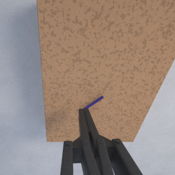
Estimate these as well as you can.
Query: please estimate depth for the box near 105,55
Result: 140 millimetres
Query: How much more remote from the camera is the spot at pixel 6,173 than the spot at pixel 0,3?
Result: 95 millimetres
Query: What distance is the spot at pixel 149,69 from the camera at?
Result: 161 millimetres
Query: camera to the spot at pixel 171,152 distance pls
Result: 322 millimetres
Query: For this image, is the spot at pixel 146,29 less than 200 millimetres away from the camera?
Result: Yes
